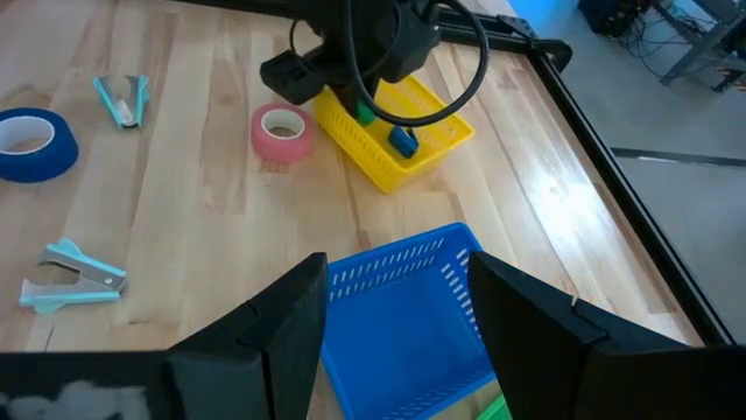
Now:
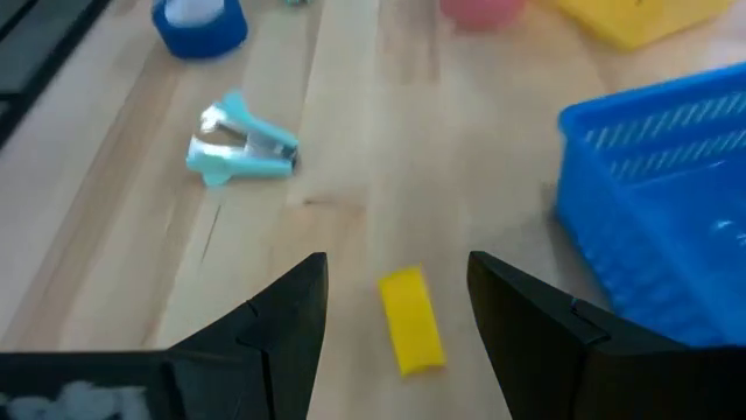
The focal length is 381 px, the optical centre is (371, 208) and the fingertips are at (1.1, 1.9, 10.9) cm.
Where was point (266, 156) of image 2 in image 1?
[96, 289]
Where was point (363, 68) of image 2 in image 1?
[184, 200]
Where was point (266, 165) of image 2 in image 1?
[96, 296]
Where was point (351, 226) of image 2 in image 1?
[168, 339]
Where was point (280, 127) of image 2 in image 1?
[109, 264]
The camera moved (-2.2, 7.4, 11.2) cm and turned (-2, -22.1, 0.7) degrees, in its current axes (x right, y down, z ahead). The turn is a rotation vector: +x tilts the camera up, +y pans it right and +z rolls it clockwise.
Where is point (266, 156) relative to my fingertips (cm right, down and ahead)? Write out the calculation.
In image 1: (96, 289)
Lens distortion: small
Without the rotation = (96, 289) rotated by (2, 22.1, -0.7) degrees = (280, 265)
Disparity in y = 265 - 156 = 109 px
Pixels from centre = 265 - 208 = 57 px
Depth = (focal length * move down - pixels from centre * move ahead) / disparity = (381 * 7.4 - 57 * 11.2) / 109 = (2819.4 - 638.4) / 109 = 2181 / 109 = 20.0 cm
Right of the camera = (x - centre x) * depth / focal length = (266 - 371) * 20.0 / 381 = -5.5 cm
Down from the camera = (y - centre y) * depth / focal length = (156 - 208) * 20.0 / 381 = -2.7 cm
From the fingertips = (right, down, depth) - fingertips = (-5.5, -2.7, 20.0) - (1.1, 1.9, 10.9) = (-6.6, -4.6, 9.1) cm
Between the fingers? no
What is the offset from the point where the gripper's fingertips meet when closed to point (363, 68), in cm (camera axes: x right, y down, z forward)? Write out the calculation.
In image 1: (184, 200)
Lens distortion: small
Without the rotation = (184, 200) rotated by (2, 22.1, -0.7) degrees = (344, 189)
Disparity in y = 189 - 68 = 121 px
Pixels from centre = 189 - 208 = -19 px
Depth = (focal length * move down - pixels from centre * move ahead) / disparity = (381 * 7.4 - (-19) * 11.2) / 121 = (2819.4 - (-212.8)) / 121 = 3032.2 / 121 = 25.1 cm
Right of the camera = (x - centre x) * depth / focal length = (363 - 371) * 25.1 / 381 = -0.5 cm
Down from the camera = (y - centre y) * depth / focal length = (68 - 208) * 25.1 / 381 = -9.2 cm
From the fingertips = (right, down, depth) - fingertips = (-0.5, -9.2, 25.1) - (1.1, 1.9, 10.9) = (-1.6, -11.1, 14.2) cm
Between the fingers? no
